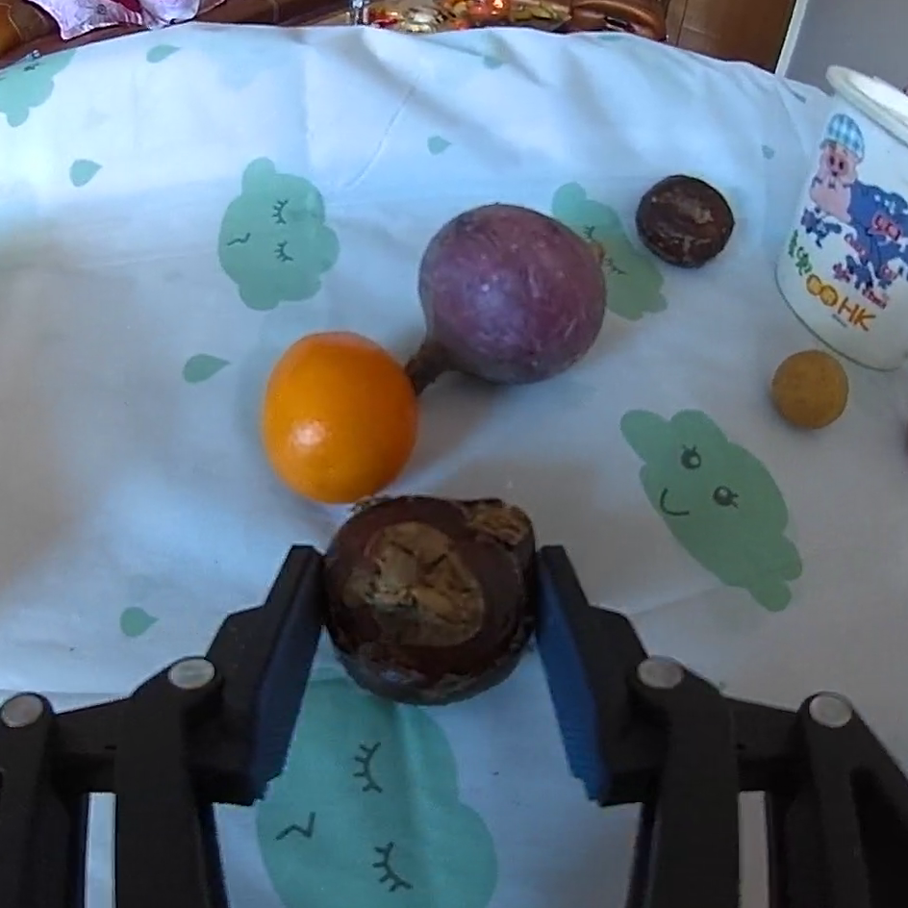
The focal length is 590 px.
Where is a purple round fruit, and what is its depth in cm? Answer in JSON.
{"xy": [511, 294], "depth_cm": 13.3}
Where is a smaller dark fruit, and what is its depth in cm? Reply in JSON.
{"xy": [687, 217], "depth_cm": 20.4}
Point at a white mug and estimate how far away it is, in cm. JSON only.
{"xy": [885, 237], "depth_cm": 15.2}
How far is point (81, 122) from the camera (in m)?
0.19
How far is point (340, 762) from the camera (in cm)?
10.1
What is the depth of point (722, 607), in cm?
12.6
